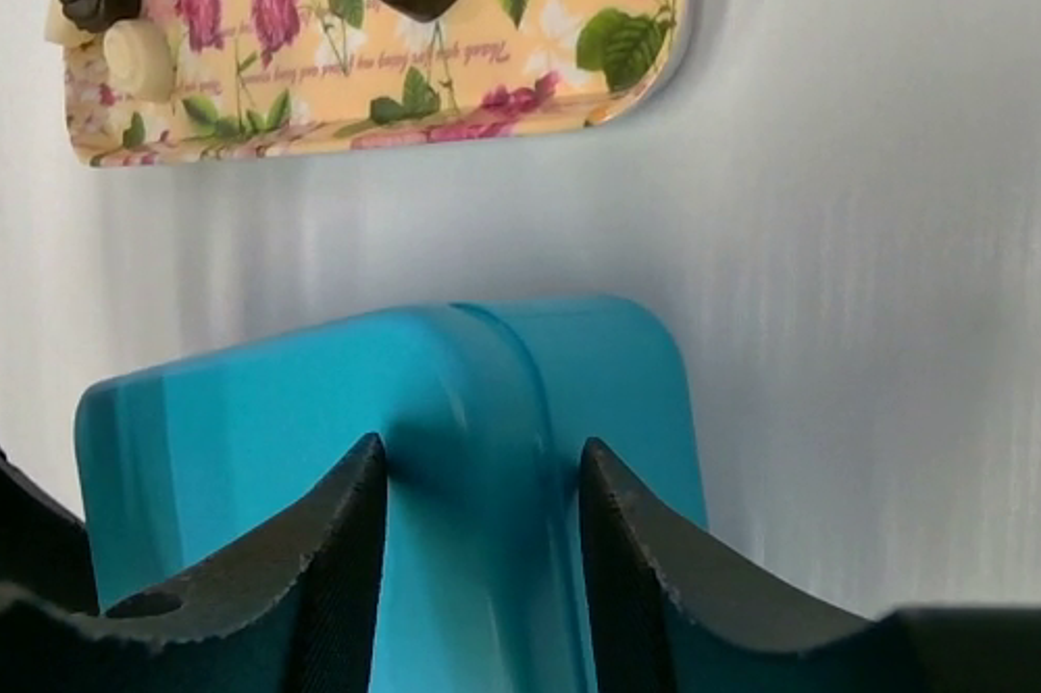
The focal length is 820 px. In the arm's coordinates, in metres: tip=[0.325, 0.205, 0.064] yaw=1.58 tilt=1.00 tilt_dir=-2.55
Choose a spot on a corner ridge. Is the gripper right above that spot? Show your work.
Corner ridge: pixel (481, 452)
Where the gripper would land: (485, 463)
Error right in the picture ~ 0.007 m
Error up in the picture ~ 0.005 m
Picture right, in the arm's axes = (cos(yaw), sin(yaw)) = (cos(1.58), sin(1.58)) = (-0.009, 1.000)
Picture up, in the arm's axes = (-sin(yaw), cos(yaw)) = (-1.000, -0.009)
Move = error right * picture right + error up * picture up = 0.007 * (-0.009, 1.000) + 0.005 * (-1.000, -0.009) = (-0.005, 0.007) m
Goal = tip + move = (0.325, 0.205) + (-0.005, 0.007) = (0.320, 0.212) m
Distance to move = sqrt((-0.005)**2 + 0.007**2) = 0.009 m
Lined up (within 0.02 m)? 0.009 < 0.02, so yes
